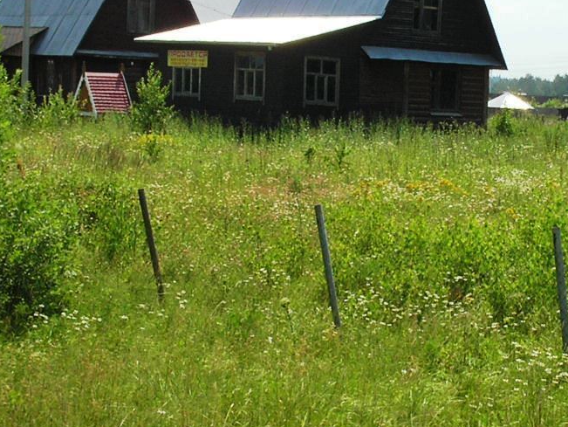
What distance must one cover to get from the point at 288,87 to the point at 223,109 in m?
2.28

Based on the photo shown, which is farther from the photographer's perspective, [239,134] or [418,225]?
[239,134]

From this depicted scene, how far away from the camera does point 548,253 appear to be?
412 inches

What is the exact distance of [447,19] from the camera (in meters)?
32.9

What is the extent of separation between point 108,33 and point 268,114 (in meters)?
11.0

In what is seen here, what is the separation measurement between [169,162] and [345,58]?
13.5 m

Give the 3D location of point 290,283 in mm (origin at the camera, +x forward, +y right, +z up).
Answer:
(10847, 64, -681)

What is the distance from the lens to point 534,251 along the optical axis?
10.7 m

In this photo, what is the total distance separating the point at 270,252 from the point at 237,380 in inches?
170

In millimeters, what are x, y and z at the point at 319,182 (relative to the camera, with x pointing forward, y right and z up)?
(16675, 544, 469)

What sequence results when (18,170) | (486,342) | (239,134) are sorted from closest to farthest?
1. (486,342)
2. (18,170)
3. (239,134)

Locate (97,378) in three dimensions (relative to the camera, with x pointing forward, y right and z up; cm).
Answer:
(726, -118, -106)

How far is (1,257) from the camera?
984cm

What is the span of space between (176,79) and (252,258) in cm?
2325

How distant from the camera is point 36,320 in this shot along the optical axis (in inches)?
382

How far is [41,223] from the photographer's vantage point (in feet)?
33.5

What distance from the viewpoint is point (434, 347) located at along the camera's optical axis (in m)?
8.54

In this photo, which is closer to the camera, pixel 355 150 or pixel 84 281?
pixel 84 281

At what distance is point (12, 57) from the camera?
41972mm

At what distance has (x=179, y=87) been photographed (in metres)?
34.0

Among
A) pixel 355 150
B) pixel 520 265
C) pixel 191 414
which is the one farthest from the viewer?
pixel 355 150

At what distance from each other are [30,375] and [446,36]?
27112 mm

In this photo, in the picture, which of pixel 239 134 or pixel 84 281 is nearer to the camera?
pixel 84 281
